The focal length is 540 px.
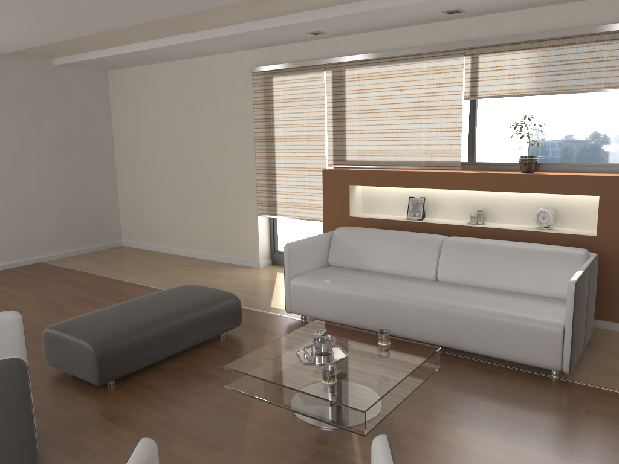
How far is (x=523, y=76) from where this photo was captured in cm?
437

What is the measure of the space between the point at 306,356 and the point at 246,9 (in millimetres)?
2969

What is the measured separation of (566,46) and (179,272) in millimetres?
4547

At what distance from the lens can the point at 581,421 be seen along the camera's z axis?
2889 mm

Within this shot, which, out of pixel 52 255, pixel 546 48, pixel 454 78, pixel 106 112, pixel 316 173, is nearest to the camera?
pixel 546 48

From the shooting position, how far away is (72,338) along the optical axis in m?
3.38

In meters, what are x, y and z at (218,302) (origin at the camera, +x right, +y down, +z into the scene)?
(-0.69, 0.54, 4.08)

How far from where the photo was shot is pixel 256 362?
301 cm

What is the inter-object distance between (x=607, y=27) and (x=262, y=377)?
139 inches

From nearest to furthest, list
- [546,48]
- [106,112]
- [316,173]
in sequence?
[546,48]
[316,173]
[106,112]

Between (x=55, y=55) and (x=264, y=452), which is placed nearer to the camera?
(x=264, y=452)

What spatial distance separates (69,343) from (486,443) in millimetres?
2546

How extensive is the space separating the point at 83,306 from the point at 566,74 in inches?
184

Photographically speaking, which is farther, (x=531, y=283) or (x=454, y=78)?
(x=454, y=78)

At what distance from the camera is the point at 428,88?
485cm

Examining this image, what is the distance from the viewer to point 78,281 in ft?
19.7

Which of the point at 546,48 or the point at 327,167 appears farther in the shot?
the point at 327,167

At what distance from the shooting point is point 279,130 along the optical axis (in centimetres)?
592

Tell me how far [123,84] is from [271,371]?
579cm

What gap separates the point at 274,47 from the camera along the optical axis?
581 cm

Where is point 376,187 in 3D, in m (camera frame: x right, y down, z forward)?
(0.69, -0.46, 5.51)

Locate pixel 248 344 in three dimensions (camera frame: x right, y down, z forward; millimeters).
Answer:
(-464, 853, 4057)

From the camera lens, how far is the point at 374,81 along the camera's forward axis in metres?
5.16
